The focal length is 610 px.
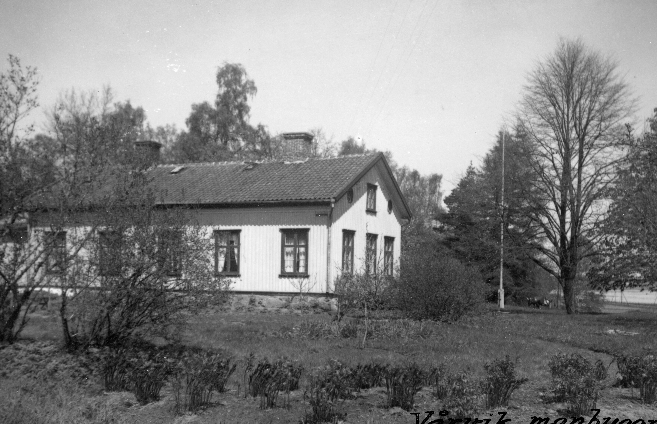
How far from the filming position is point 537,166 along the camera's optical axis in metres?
29.6

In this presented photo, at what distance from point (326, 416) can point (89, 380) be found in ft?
13.0

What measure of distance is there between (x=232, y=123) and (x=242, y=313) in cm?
2756

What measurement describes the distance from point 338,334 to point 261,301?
898 centimetres

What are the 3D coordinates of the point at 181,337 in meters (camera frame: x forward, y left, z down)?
(12.73, 3.06, 2.62)

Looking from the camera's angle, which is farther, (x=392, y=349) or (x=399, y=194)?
(x=399, y=194)

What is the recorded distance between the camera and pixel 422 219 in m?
54.9

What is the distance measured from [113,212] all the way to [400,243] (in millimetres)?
20942

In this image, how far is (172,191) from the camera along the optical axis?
25661 millimetres

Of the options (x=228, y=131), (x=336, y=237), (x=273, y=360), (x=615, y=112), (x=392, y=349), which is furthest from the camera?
(x=228, y=131)

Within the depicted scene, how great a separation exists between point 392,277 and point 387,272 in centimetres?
144

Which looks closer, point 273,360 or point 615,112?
point 273,360

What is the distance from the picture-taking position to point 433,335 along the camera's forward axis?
14503 millimetres

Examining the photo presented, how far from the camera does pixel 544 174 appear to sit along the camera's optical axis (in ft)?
97.0

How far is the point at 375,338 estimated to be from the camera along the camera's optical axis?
14.0 m

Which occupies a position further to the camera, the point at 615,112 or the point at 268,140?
the point at 268,140

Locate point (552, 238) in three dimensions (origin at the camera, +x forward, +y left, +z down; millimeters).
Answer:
(30327, -11123, 1332)

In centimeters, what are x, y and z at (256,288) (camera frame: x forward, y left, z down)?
(2320, 273, 292)

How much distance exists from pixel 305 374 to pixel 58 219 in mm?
4928

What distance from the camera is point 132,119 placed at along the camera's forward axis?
149 feet

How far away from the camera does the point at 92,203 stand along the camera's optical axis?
33.5ft

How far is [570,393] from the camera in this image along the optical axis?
21.7 ft

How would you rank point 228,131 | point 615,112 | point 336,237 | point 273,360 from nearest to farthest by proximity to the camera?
point 273,360 < point 336,237 < point 615,112 < point 228,131
